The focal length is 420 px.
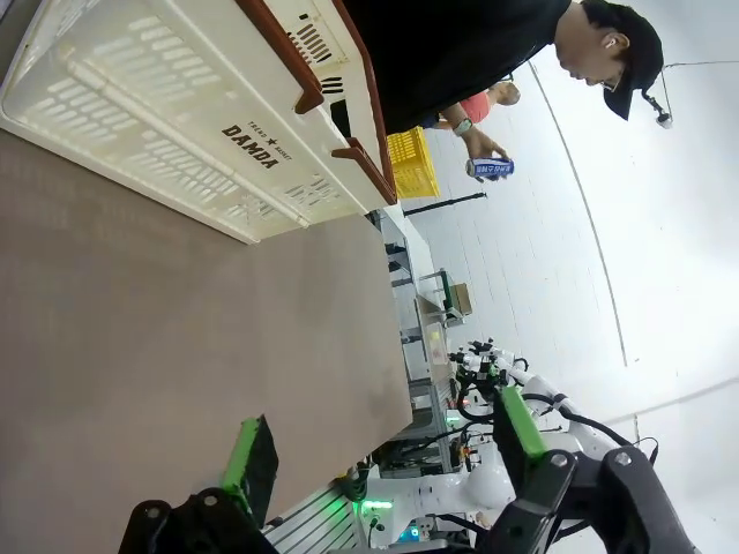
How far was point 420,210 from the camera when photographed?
413.1 cm

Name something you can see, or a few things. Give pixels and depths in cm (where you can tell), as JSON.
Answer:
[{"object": "Shopping basket", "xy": [151, 128], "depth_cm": 26.6}, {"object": "can", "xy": [493, 170]}]

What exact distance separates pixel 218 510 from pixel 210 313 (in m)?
0.368

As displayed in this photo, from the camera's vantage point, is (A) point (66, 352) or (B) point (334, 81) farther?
(B) point (334, 81)

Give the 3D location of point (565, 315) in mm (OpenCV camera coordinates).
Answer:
(1755, 286, 3531)

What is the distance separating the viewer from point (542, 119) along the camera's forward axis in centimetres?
368.9

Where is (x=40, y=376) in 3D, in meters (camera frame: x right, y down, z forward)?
(-0.226, 0.063, 0.219)

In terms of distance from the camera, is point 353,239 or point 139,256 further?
point 353,239

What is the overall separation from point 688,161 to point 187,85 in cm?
432.0

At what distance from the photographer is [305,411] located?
587 mm

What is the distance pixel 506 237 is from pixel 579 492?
12.922 feet

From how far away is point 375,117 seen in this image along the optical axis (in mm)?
509

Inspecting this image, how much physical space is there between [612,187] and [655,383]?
6.037ft

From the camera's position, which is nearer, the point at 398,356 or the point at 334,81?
the point at 334,81

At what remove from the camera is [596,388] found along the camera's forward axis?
335.5 centimetres

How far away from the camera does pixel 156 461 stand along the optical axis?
304mm

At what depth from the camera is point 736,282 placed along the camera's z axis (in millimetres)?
2783

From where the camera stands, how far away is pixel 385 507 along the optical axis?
96.2 cm
